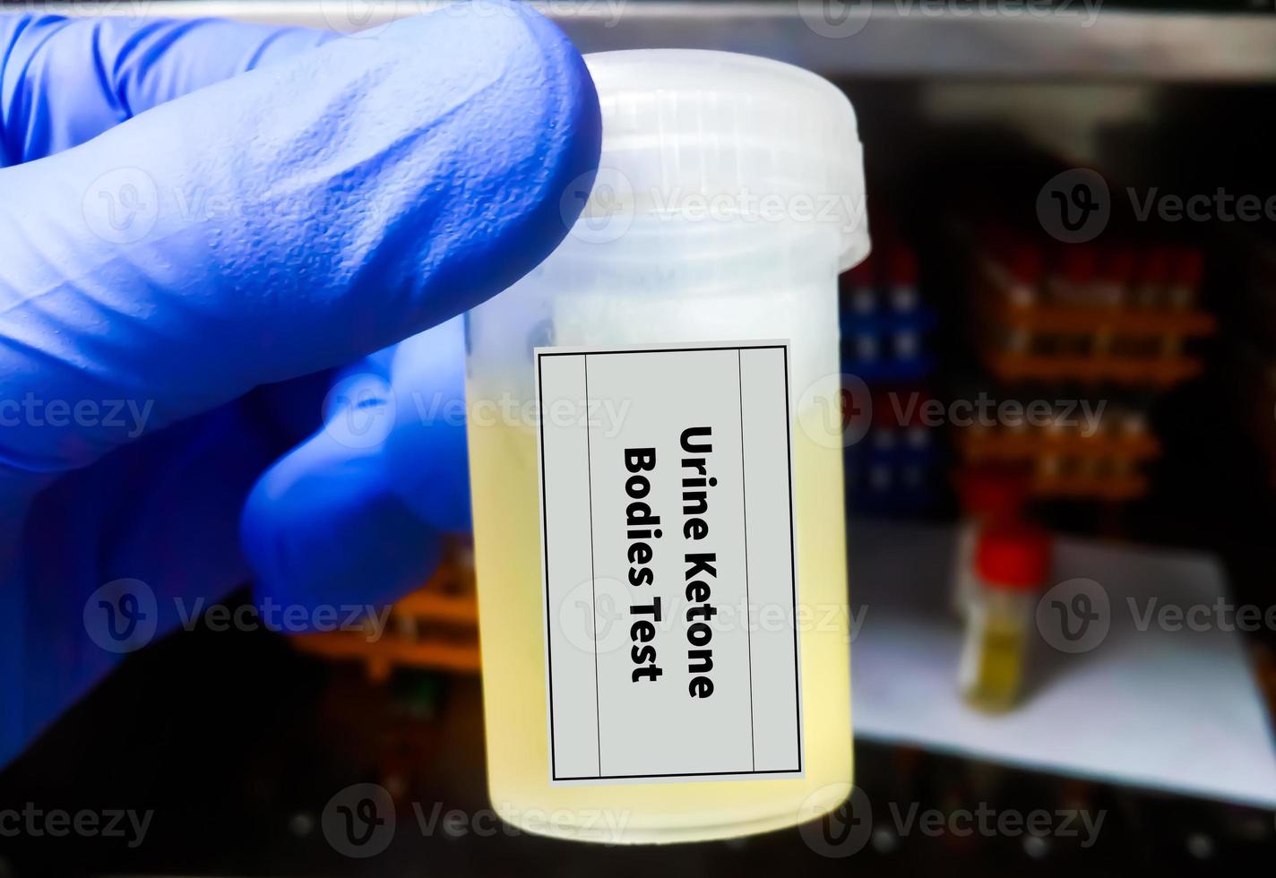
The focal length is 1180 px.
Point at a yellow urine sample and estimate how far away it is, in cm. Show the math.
Pixel: (529, 675)
Opposite edges: (475, 561), (850, 782)
Apparent span = √((850 − 475)² + (782 − 561)²) = 435 px
Actual span ≈ 4.1 cm
Depth = focal length × actual span ÷ apparent span = 1180 × 4.1 ÷ 435 = 11.1 cm
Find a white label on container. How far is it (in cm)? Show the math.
Pixel: (670, 564)
Opposite edges: (662, 350), (677, 779)
Apparent span = √((677 − 662)² + (779 − 350)²) = 429 px
Actual span ≈ 3.9 cm
Depth = focal length × actual span ÷ apparent span = 1180 × 3.9 ÷ 429 = 10.7 cm
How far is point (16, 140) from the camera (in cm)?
14.8
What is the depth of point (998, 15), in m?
0.152
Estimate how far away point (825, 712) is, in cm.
11.3
